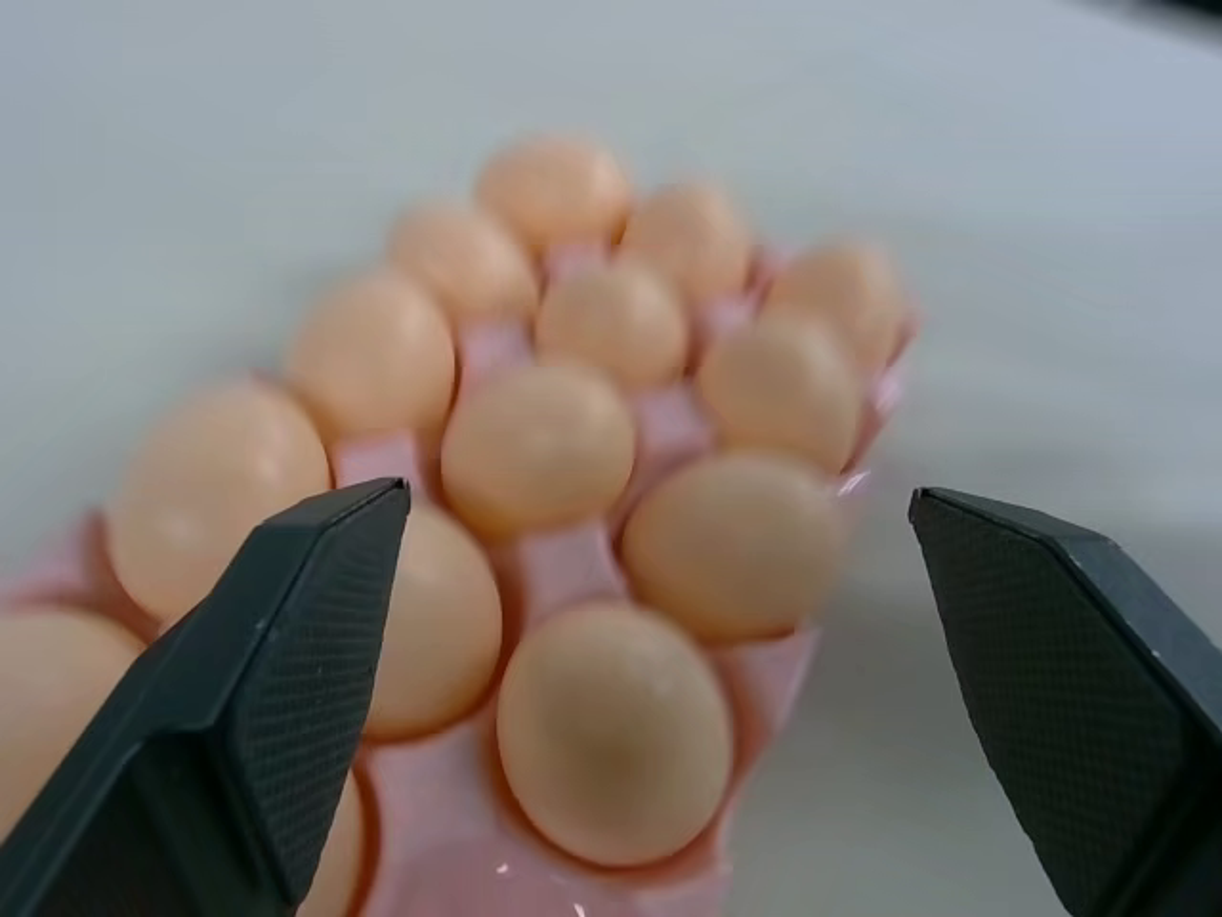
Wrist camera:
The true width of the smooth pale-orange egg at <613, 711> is 36 millimetres.
